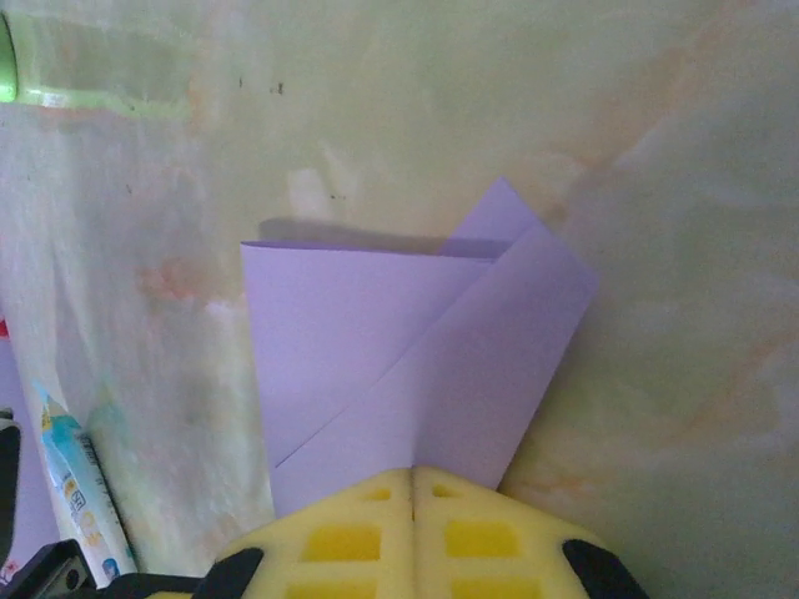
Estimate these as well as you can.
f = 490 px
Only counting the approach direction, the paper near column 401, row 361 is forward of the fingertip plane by 9 mm.
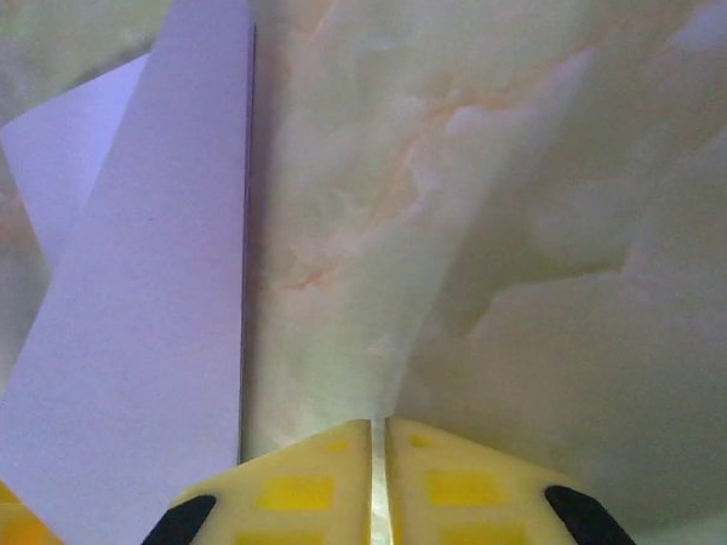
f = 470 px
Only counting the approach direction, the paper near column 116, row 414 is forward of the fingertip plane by 12 mm.
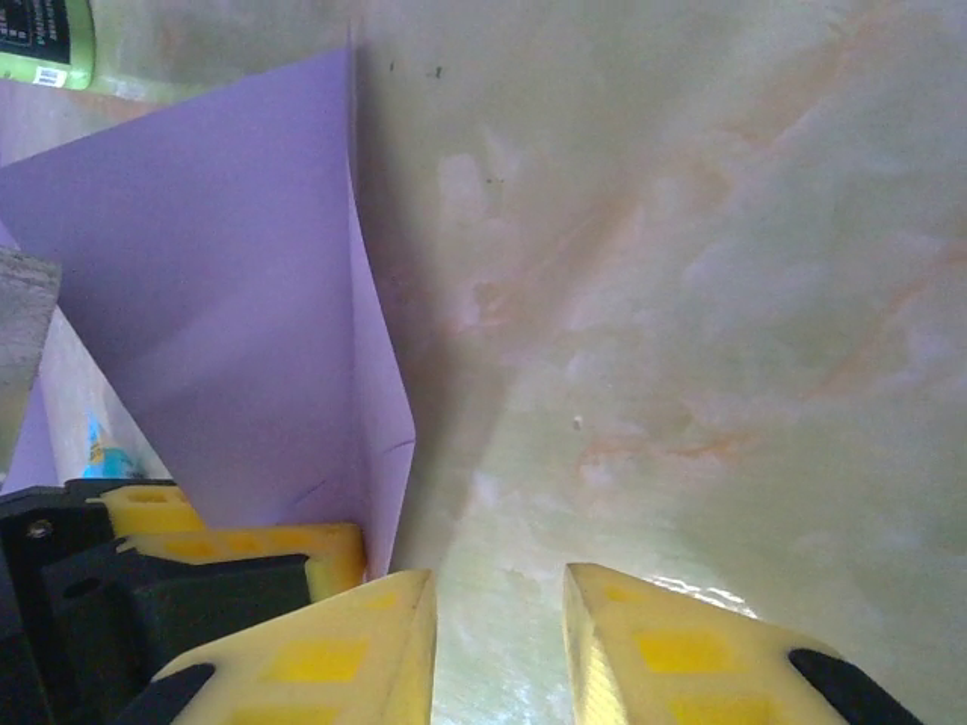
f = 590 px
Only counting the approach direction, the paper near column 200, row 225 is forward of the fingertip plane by 75 mm.
